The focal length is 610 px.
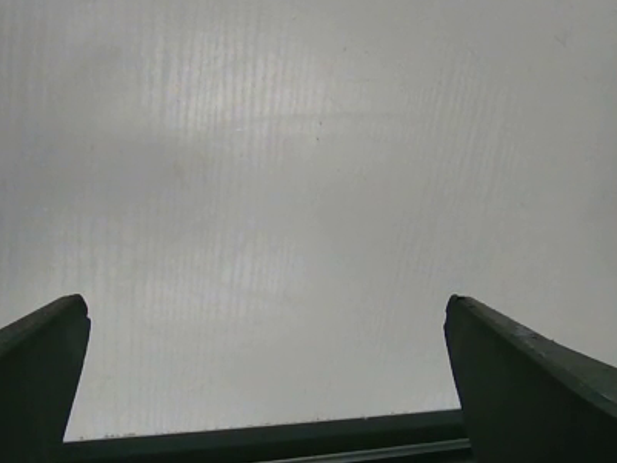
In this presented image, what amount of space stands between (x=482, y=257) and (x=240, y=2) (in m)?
0.196

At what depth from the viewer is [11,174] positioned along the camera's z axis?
239 mm

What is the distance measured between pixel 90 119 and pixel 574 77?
25.7cm

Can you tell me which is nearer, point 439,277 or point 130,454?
point 130,454

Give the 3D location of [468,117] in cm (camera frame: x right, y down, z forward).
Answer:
(8.3, -5.9, 32.0)

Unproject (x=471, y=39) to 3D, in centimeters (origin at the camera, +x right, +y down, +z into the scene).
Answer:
(8.1, -9.6, 30.7)

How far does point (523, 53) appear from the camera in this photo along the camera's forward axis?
0.321m

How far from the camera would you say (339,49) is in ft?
0.919

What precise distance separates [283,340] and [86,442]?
110mm

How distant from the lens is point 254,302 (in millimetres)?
302

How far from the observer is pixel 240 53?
0.861 feet

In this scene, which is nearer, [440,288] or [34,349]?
[34,349]

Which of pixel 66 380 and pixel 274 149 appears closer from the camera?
pixel 66 380

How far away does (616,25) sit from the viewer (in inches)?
13.39

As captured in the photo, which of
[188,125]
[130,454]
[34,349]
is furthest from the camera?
[130,454]

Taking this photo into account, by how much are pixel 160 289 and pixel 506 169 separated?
0.198 metres

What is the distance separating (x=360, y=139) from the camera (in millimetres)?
298

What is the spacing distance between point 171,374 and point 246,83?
5.71 inches

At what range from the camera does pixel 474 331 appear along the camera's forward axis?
0.431ft

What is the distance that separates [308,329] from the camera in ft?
1.049

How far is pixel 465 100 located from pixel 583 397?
25.0 cm

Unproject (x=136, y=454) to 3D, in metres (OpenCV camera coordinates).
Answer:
(-0.088, 0.114, 0.302)

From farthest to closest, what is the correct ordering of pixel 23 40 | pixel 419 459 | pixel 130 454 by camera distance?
pixel 419 459 → pixel 130 454 → pixel 23 40
